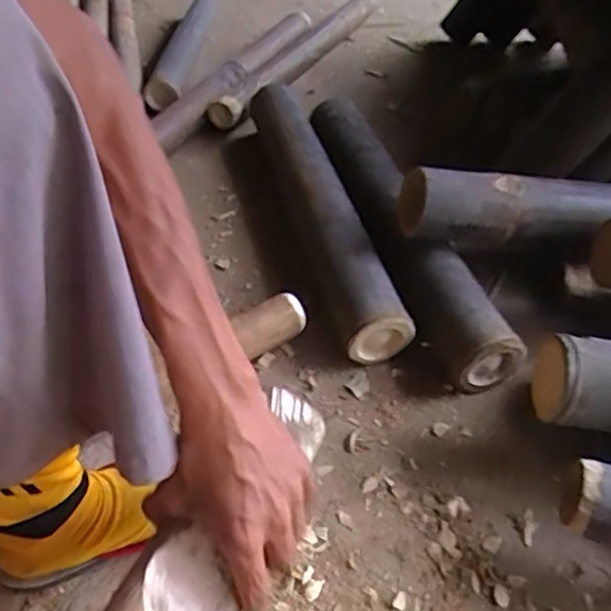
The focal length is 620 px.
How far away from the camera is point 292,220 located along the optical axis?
80.3 centimetres

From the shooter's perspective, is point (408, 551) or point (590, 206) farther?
point (590, 206)

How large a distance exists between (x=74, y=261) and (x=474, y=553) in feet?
1.422

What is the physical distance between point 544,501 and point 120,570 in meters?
0.385

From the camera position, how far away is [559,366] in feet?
1.748

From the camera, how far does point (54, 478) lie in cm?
43.3

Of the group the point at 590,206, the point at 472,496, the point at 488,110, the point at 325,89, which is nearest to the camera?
the point at 472,496

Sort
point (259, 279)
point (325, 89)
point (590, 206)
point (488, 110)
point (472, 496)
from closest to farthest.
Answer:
point (472, 496) → point (590, 206) → point (259, 279) → point (488, 110) → point (325, 89)

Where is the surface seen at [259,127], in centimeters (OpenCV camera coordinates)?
(-7.1, -27.3, 95.9)

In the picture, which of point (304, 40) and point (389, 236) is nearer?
point (389, 236)

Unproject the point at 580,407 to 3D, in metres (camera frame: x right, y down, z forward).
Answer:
(0.231, 0.086, 0.523)

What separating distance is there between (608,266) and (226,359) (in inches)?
19.02

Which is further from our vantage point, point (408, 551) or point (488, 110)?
point (488, 110)

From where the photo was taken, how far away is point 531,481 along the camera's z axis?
59.3 centimetres

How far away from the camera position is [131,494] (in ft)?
1.648

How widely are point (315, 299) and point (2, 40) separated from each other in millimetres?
514

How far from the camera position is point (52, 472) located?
429 mm

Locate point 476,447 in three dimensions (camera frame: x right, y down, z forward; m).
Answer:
(0.171, 0.141, 0.622)

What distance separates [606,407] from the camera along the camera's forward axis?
20.37 inches

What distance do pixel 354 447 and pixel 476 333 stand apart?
167 mm

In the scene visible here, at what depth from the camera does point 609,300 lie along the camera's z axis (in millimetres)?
681

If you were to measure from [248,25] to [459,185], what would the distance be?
957mm

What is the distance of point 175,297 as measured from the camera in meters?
0.364
